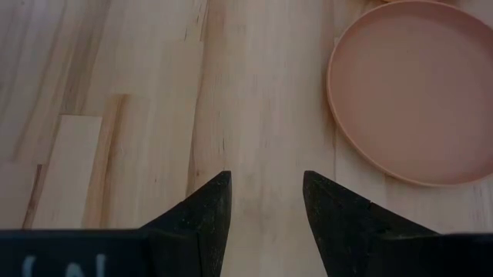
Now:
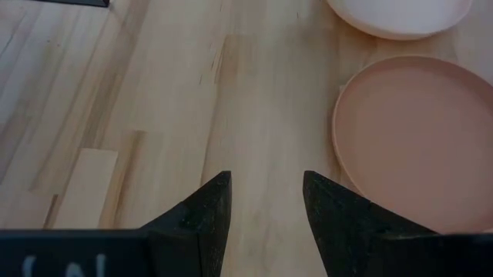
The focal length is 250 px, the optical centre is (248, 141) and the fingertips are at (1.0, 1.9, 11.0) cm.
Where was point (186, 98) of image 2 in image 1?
[170, 58]
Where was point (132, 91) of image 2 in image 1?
[112, 52]
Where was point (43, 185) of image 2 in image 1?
[25, 154]
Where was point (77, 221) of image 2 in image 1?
[65, 192]
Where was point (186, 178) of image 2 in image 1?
[177, 142]
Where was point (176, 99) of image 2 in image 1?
[160, 59]
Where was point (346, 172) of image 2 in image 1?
[344, 131]
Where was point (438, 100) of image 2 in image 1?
[437, 50]
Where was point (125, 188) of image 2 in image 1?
[112, 152]
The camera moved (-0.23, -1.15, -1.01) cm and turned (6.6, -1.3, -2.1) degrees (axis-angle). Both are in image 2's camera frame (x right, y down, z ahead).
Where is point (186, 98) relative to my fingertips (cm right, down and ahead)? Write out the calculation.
Match in image 1: (170, 58)
Lens distortion: small, but there's too little parallax to triangulate reliably
Estimated depth ≈ 27.8 cm
Right of the camera = (x − centre x) × depth ÷ focal length = (186 − 248) × 27.8 ÷ 250 = -6.9 cm
Down from the camera = (y − centre y) × depth ÷ focal length = (98 − 141) × 27.8 ÷ 250 = -4.8 cm
Offset = (right, down, depth) − fingertips = (-6.9, -4.8, 27.8) − (1.0, 1.9, 11.0) = (-7.9, -6.7, 16.8) cm
Between the fingers? no
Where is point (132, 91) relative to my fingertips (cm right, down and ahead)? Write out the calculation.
Match in image 1: (112, 52)
Lens distortion: small, but there's too little parallax to triangulate reliably
Estimated depth ≈ 28.3 cm
Right of the camera = (x − centre x) × depth ÷ focal length = (132 − 248) × 28.3 ÷ 250 = -13.1 cm
Down from the camera = (y − centre y) × depth ÷ focal length = (91 − 141) × 28.3 ÷ 250 = -5.7 cm
Offset = (right, down, depth) − fingertips = (-13.1, -5.7, 28.3) − (1.0, 1.9, 11.0) = (-14.1, -7.6, 17.3) cm
Between the fingers? no
